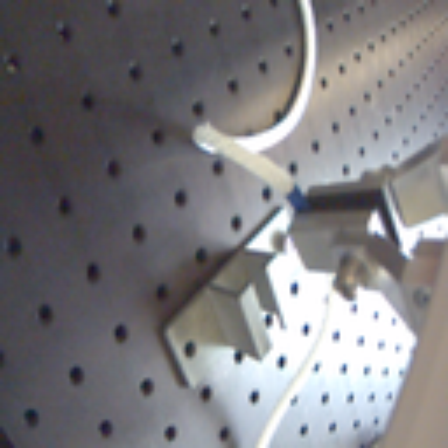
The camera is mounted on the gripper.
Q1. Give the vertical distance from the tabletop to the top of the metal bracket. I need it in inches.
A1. 1.1 inches.

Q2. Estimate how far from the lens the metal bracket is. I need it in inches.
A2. 6.8 inches.

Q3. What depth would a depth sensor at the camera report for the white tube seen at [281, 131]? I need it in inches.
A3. 8.2 inches.

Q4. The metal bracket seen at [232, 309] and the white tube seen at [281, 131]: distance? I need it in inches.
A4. 3.3 inches.

